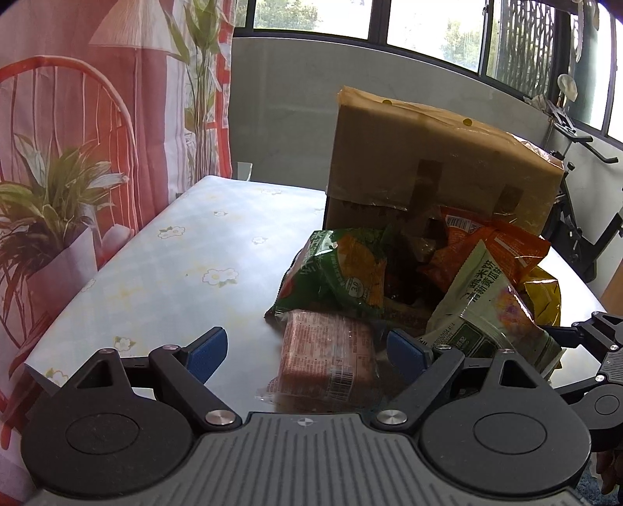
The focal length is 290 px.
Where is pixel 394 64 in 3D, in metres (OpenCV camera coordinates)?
(0.476, -1.067, 1.246)

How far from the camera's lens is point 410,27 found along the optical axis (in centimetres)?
120.7

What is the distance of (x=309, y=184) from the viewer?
164.9 centimetres

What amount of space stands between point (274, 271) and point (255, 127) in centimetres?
132.0

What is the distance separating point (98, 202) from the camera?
345 mm

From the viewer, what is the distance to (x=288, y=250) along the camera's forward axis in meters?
0.418

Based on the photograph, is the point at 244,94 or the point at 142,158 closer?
the point at 142,158

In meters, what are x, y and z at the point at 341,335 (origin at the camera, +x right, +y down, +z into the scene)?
(0.030, 0.060, 0.240)

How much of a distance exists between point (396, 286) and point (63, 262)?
1.408 ft

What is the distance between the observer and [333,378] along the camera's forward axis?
0.658ft

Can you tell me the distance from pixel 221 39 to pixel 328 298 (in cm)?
77.1

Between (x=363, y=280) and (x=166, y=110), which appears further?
(x=166, y=110)

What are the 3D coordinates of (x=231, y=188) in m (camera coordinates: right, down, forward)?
(-0.161, -0.163, 0.601)

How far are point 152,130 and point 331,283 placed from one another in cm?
44.1

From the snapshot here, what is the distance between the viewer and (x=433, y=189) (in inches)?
11.76

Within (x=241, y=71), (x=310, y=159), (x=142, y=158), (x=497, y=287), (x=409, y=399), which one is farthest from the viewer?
(x=310, y=159)

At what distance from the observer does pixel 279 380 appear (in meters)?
0.204

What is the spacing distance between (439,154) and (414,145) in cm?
3.0

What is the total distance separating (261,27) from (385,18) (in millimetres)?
713

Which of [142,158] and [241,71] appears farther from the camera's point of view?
[241,71]

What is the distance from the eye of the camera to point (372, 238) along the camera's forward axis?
320mm

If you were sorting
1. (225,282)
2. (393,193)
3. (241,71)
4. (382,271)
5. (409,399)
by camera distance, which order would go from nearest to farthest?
(409,399) < (382,271) < (393,193) < (225,282) < (241,71)

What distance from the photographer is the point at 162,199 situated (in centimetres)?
55.5
